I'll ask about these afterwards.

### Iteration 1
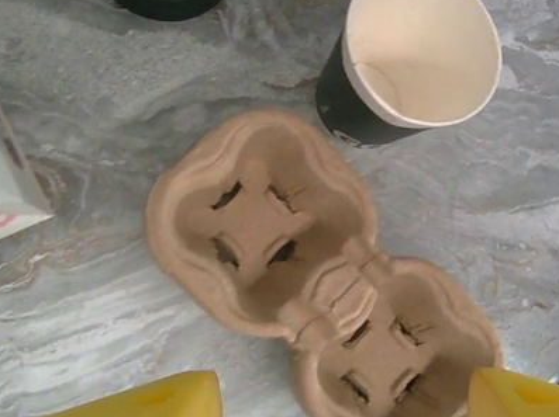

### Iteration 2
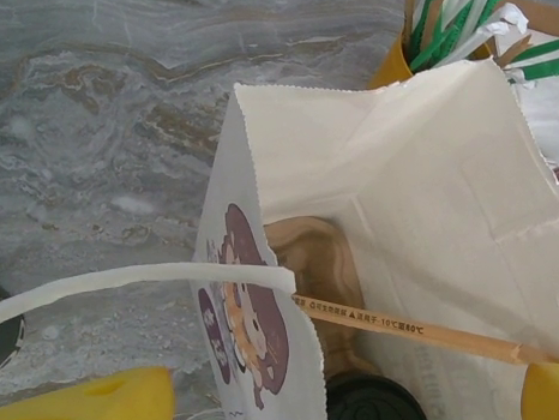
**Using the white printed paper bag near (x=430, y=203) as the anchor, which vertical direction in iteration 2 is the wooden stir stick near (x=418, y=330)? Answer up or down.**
down

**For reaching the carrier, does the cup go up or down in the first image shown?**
down

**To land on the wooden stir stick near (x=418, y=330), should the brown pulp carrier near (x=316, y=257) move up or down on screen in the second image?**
down

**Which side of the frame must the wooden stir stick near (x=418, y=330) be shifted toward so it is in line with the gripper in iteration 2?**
left

